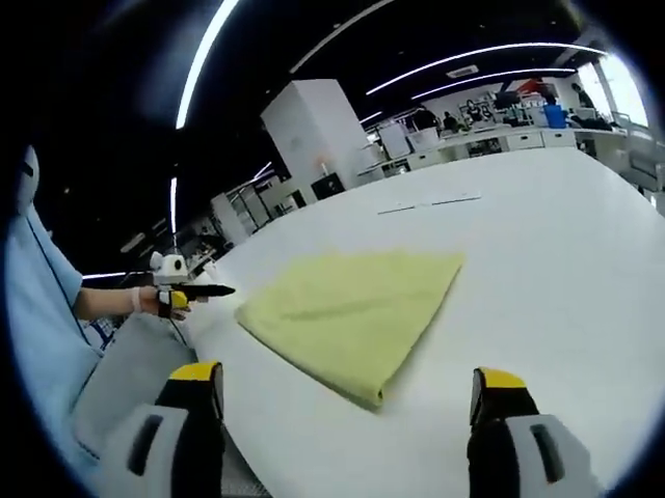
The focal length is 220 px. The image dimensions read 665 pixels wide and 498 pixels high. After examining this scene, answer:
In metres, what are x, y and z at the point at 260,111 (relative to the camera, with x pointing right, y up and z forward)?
(-1.447, 2.686, 2.902)

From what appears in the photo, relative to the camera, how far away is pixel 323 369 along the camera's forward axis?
20.0 centimetres

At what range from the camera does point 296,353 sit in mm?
239

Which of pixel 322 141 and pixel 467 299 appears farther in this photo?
pixel 322 141

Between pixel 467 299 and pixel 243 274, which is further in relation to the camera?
pixel 243 274

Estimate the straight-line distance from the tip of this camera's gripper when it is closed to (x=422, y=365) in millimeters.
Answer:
67

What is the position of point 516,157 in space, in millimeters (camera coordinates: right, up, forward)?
(659, 414, 559)

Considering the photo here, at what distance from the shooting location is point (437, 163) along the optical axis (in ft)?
6.61

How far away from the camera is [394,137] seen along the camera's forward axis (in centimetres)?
214.7

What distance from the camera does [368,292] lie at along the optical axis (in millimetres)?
286

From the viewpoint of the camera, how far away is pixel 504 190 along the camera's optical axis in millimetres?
366

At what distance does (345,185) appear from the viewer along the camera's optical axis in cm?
281.4

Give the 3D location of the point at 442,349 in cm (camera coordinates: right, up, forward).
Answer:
(8.3, -7.0, 16.2)

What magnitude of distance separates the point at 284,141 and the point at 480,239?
138.30 inches

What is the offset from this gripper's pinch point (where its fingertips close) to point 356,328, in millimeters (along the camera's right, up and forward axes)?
(3, -14, 106)

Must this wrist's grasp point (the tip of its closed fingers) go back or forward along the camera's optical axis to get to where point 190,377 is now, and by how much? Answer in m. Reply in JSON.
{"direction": "back", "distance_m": 0.053}

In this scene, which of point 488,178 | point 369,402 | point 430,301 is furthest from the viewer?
point 488,178

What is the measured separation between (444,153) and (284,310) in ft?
8.29

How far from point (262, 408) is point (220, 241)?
19.372 feet

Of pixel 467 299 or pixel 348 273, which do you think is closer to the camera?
pixel 467 299

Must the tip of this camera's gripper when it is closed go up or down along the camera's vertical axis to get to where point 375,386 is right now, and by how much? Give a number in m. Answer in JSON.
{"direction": "down", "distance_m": 0.042}

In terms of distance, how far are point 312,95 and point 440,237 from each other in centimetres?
321.9

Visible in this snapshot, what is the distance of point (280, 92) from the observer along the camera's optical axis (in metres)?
2.42

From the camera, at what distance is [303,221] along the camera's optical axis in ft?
3.43

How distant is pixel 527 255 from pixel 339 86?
12.790 ft

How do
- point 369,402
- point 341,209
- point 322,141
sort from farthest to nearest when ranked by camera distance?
1. point 322,141
2. point 341,209
3. point 369,402

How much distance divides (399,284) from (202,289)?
38.4cm
